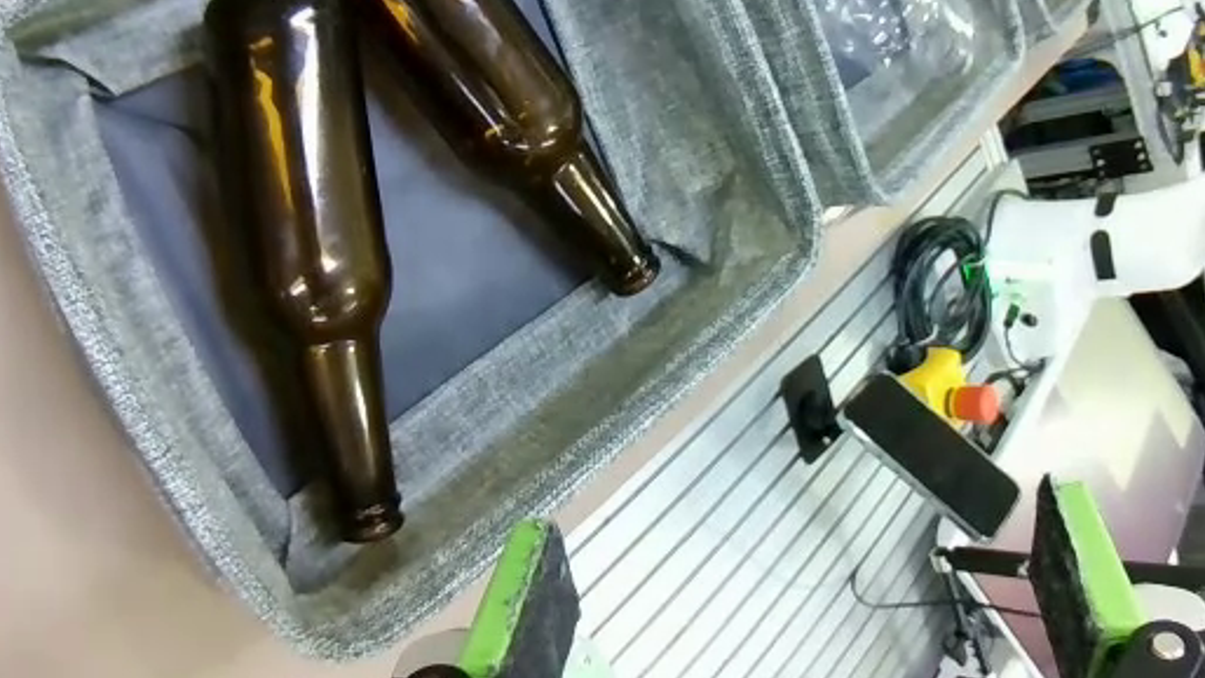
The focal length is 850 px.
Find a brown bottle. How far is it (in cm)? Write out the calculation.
Position in the image: (493, 90)
Opposite edges: (449, 141), (556, 65)
Span in pixels = sqrt((556 - 449)^2 + (141 - 65)^2) = 131 px
Physical span: about 5.2 cm
Distance from the camera = focal length * physical span / span in pixels = 850 * 5.2 / 131 = 33.7 cm
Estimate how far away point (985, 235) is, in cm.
94.3
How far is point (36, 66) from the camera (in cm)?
21.9
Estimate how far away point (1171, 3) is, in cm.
141.1
